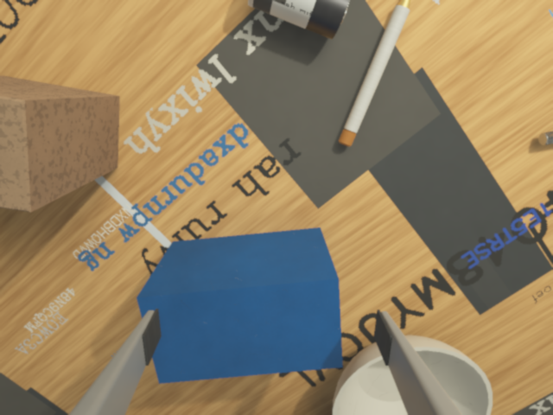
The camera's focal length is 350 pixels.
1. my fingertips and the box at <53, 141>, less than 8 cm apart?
nope
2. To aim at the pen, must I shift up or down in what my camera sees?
up
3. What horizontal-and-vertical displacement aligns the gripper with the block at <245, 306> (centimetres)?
left 1.2 cm, up 0.2 cm
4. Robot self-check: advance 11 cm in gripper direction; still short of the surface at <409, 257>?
nope
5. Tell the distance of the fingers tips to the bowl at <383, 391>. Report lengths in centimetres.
approx. 17.7 cm
